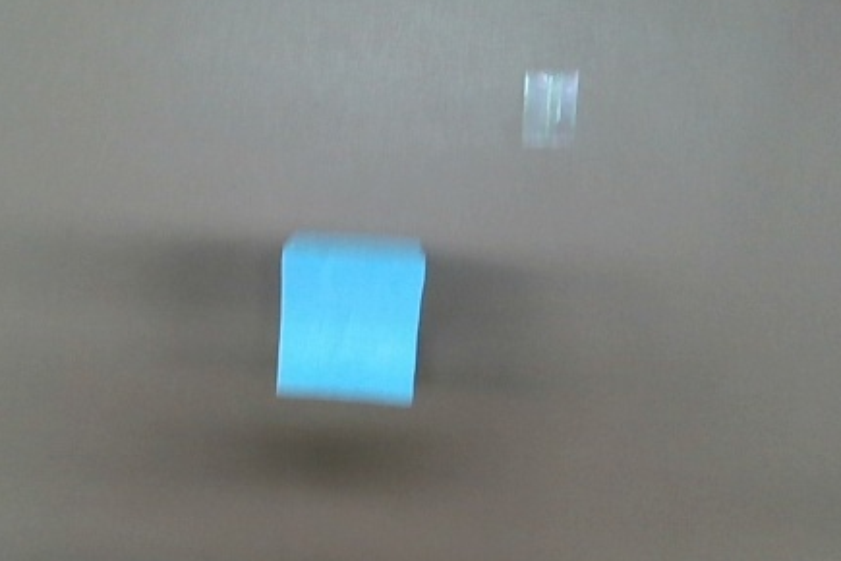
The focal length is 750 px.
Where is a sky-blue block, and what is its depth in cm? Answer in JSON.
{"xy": [352, 289], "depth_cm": 30.0}
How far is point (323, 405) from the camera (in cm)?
38.1
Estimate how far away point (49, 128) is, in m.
0.346
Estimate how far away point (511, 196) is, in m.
0.346
